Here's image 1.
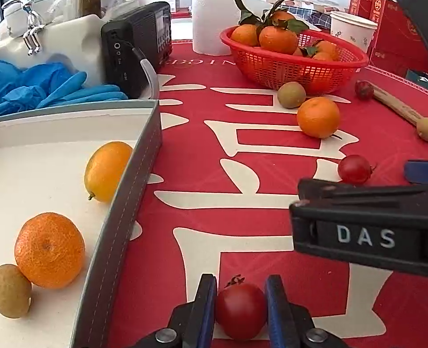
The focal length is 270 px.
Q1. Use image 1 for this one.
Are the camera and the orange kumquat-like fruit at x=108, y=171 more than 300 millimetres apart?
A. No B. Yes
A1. A

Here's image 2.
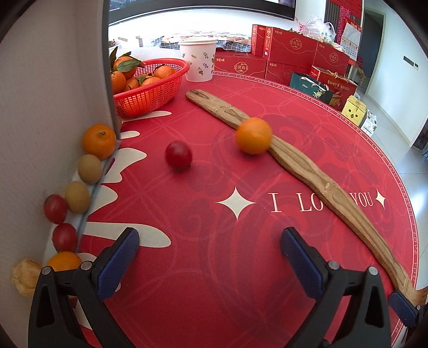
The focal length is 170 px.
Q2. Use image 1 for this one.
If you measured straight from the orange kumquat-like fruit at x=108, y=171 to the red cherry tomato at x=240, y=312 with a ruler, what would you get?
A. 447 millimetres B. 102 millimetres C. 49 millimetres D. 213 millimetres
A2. B

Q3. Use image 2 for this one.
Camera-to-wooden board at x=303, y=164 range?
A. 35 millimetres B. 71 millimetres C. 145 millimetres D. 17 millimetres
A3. C

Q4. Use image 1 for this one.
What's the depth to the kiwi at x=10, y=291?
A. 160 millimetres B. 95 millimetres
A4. B

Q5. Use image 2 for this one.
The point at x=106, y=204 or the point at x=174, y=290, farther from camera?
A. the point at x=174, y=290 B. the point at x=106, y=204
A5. B

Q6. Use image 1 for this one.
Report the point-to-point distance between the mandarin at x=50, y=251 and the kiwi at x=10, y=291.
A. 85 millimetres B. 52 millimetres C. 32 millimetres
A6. C

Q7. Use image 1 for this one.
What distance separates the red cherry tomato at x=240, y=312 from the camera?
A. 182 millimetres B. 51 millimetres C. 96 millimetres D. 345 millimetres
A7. C

